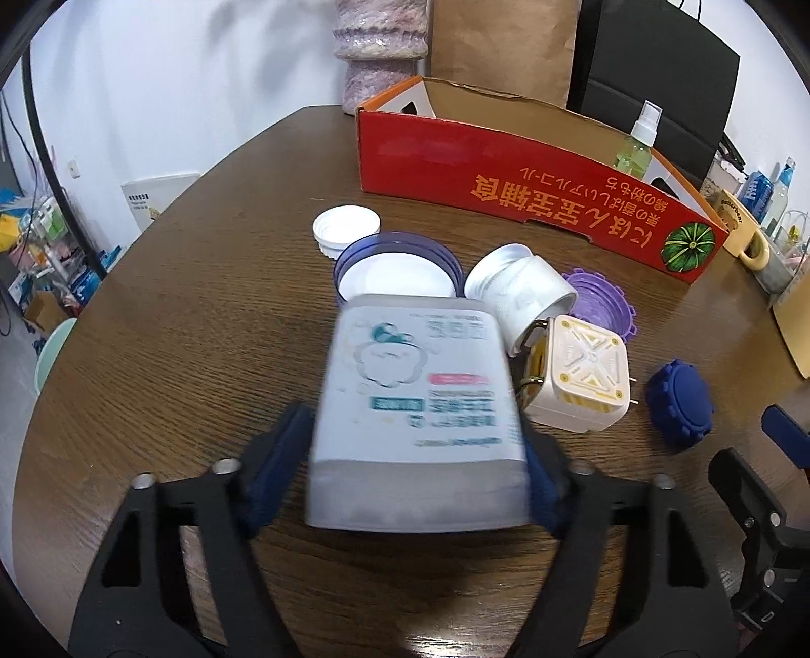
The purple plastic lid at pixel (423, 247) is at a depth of 18cm.
